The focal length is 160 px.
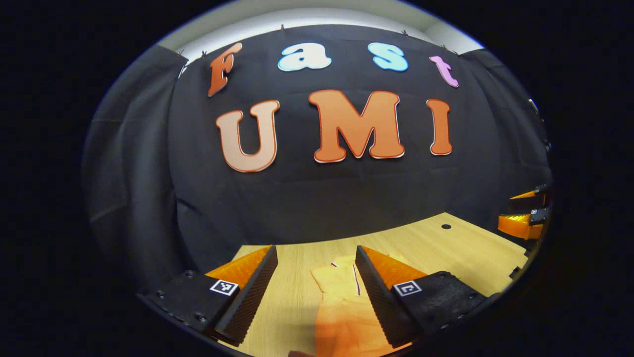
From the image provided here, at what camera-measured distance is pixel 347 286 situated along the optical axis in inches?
14.72

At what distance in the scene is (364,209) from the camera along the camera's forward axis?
0.658 m

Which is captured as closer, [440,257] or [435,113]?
[440,257]

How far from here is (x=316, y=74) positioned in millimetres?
528

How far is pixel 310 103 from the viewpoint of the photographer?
55.3 cm

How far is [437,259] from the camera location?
37.7 cm

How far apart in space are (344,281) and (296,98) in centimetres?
76.1

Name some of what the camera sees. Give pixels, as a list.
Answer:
- wooden table (470, 253)
- orange polo shirt (342, 307)

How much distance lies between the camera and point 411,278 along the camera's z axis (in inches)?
2.83

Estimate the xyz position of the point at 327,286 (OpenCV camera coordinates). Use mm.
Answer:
(31, 362, 384)

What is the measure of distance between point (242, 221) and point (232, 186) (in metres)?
0.184

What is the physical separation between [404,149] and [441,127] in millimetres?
278

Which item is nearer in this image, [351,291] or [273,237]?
[351,291]

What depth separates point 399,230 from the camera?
2.175 ft

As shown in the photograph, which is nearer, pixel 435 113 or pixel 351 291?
pixel 351 291

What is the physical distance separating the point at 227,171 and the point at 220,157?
80 mm

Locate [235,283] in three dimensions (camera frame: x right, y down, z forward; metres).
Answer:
(-0.052, 0.074, 0.072)

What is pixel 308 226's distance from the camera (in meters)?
0.656
